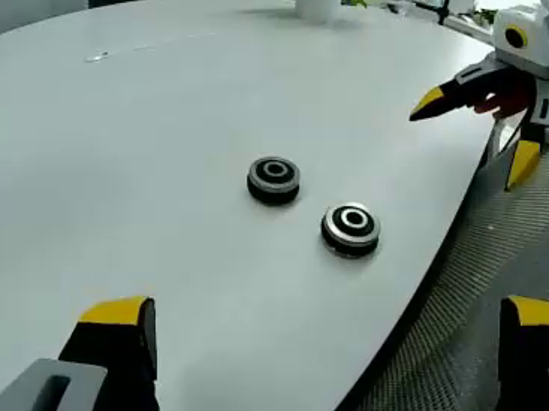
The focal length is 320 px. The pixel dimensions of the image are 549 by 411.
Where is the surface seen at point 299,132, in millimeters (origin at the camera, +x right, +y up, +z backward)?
(27, 80, -342)

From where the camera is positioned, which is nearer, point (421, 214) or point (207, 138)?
point (421, 214)

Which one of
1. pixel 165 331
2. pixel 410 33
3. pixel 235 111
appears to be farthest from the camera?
pixel 410 33

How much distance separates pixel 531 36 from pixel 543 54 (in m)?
0.021

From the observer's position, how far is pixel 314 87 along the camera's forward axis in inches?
17.40

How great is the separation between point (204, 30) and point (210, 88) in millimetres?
337

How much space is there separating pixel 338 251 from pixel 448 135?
0.910ft

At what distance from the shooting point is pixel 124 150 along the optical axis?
288mm

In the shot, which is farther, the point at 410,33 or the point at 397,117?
the point at 410,33

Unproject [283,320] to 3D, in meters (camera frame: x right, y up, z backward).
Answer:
(0.003, -0.069, -0.182)

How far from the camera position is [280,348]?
0.554ft

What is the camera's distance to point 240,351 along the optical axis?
0.543 feet

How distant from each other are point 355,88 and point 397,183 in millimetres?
233

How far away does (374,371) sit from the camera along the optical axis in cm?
16.9

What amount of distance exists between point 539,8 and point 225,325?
367mm

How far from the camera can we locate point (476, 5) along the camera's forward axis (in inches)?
136.79

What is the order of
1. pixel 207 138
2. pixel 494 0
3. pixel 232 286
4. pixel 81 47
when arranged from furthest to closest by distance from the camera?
pixel 494 0 → pixel 81 47 → pixel 207 138 → pixel 232 286

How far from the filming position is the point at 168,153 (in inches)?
11.41

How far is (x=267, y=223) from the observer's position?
239 mm

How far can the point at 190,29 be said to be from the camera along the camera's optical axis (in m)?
0.640

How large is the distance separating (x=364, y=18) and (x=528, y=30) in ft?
3.526

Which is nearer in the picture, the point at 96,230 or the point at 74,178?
the point at 96,230

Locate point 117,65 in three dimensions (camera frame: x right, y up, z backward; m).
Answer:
(-0.274, 0.216, -0.446)
